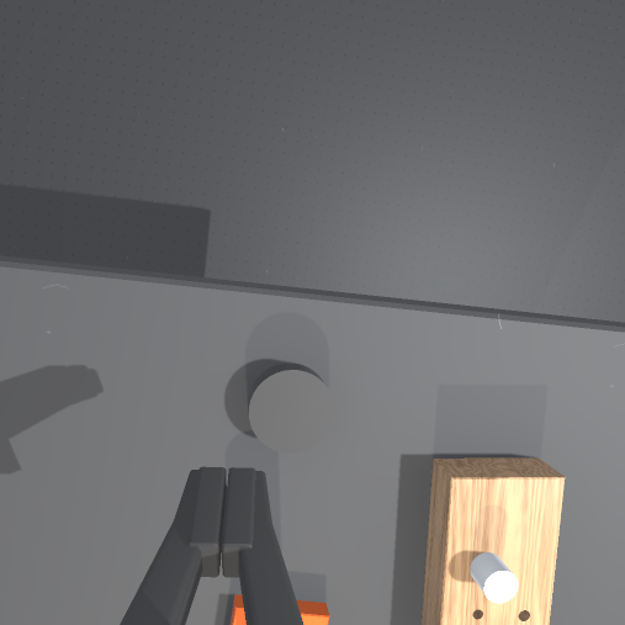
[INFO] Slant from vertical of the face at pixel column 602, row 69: 90 deg
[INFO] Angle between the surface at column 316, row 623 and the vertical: 89 deg
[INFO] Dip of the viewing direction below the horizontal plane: 79 deg
